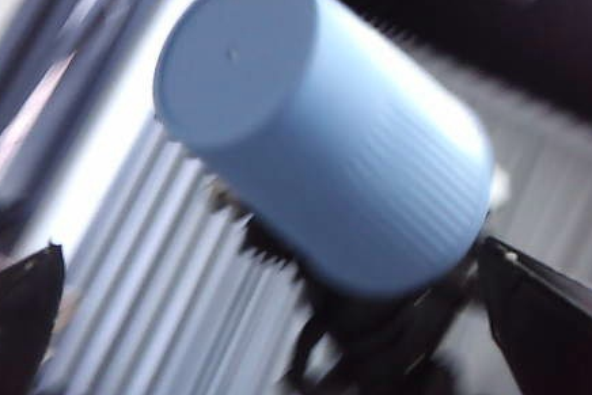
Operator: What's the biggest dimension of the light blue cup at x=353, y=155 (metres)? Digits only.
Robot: 0.118
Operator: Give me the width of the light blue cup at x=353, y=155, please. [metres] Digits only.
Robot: 0.070
